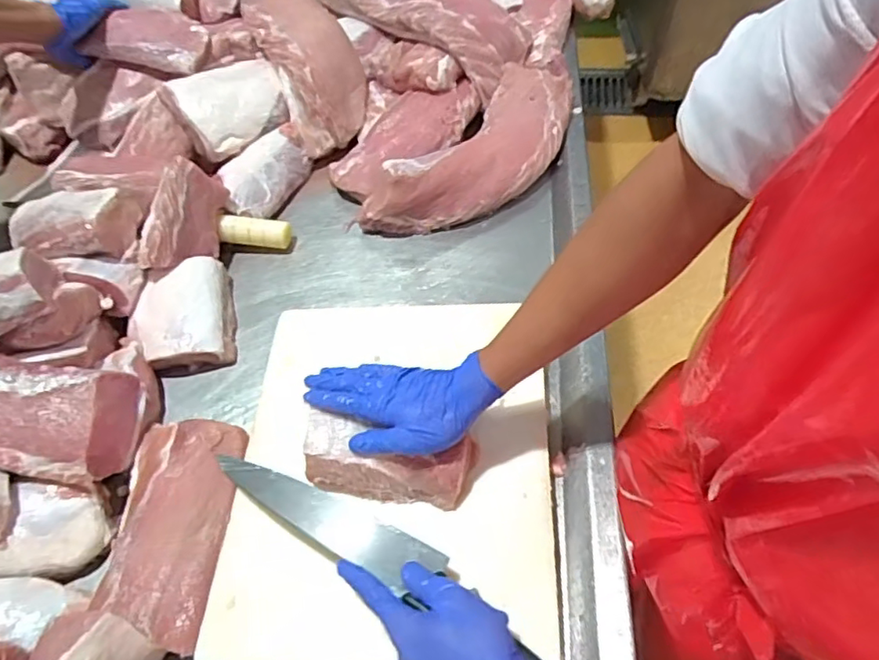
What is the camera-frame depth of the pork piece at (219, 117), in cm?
87.7
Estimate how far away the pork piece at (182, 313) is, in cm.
72.9
